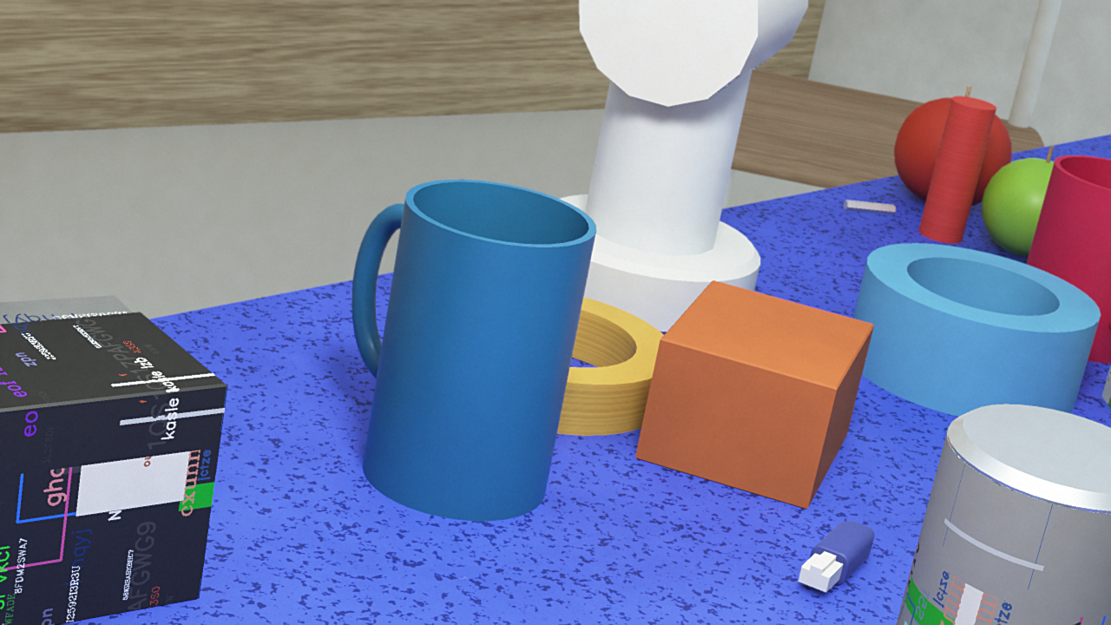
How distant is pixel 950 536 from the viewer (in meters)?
0.68

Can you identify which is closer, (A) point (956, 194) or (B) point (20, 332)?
(B) point (20, 332)

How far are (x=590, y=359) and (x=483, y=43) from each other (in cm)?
312.9

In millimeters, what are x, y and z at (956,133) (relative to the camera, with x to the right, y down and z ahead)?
(236, -105, 1244)

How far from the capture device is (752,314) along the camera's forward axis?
0.92 meters

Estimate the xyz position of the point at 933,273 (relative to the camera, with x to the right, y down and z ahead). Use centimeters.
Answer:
(19.2, -2.0, 107.3)

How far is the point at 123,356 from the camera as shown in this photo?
0.69 m

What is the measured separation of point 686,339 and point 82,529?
0.954ft

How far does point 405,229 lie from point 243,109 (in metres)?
3.04

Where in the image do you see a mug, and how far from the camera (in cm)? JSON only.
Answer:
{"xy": [470, 345], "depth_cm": 78.2}

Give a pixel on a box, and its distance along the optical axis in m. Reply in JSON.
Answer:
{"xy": [754, 392], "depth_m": 0.864}

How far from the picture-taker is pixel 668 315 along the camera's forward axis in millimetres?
1024

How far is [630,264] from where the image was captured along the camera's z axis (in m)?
1.02

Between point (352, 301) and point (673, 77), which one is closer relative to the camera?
point (352, 301)

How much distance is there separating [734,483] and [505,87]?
330.3 cm

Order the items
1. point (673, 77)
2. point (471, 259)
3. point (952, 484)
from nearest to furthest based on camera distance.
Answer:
point (952, 484) < point (471, 259) < point (673, 77)

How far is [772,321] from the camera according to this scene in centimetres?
91.2

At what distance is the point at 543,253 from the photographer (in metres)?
0.77

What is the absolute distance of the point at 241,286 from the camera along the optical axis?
119.68 inches
